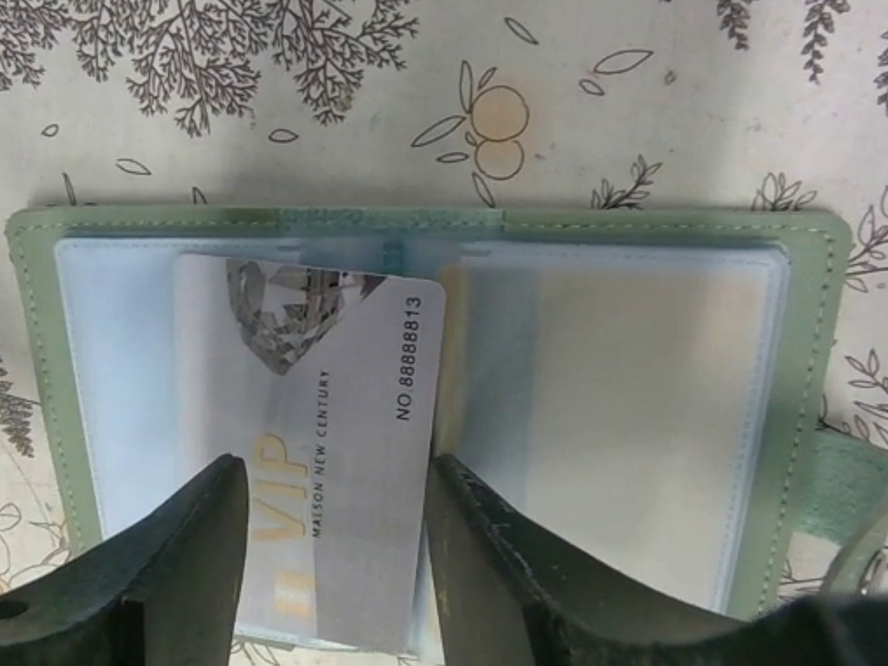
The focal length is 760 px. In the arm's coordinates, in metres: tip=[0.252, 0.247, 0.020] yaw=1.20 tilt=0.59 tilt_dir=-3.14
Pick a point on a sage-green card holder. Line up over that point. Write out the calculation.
Sage-green card holder: at (638, 322)
Where the gripper would land: (343, 458)
Gap right in the image ≈ 0.055 m
Gap up in the image ≈ 0.030 m
Image right, in the arm's axes = (cos(yaw), sin(yaw)) = (cos(1.20), sin(1.20)) = (0.362, 0.932)
Image up, in the arm's axes = (-sin(yaw), cos(yaw)) = (-0.932, 0.362)
Move = gap right × image right + gap up × image up = 0.055 × (0.362, 0.932) + 0.030 × (-0.932, 0.362) = (-0.008, 0.062) m
Goal = tip + move = (0.252, 0.247) + (-0.008, 0.062) = (0.244, 0.309) m
Distance to move = √((-0.008)² + 0.062²) = 0.063 m
Lined up to begin with (within 0.02 m)? 0.063 ≥ 0.02, so no
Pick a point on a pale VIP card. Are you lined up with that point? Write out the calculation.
Pale VIP card: at (308, 343)
Where the gripper would land: (343, 458)
Gap right in the image ≈ -0.007 m
Gap up in the image ≈ 0.024 m
Image right, in the arm's axes = (cos(yaw), sin(yaw)) = (cos(1.20), sin(1.20)) = (0.362, 0.932)
Image up, in the arm's axes = (-sin(yaw), cos(yaw)) = (-0.932, 0.362)
Move = gap right × image right + gap up × image up = -0.007 × (0.362, 0.932) + 0.024 × (-0.932, 0.362) = (-0.025, 0.002) m
Goal = tip + move = (0.252, 0.247) + (-0.025, 0.002) = (0.227, 0.249) m
Distance to move = √((-0.025)² + 0.002²) = 0.025 m
Lined up (within 0.02 m)? 0.025 ≥ 0.02, so no
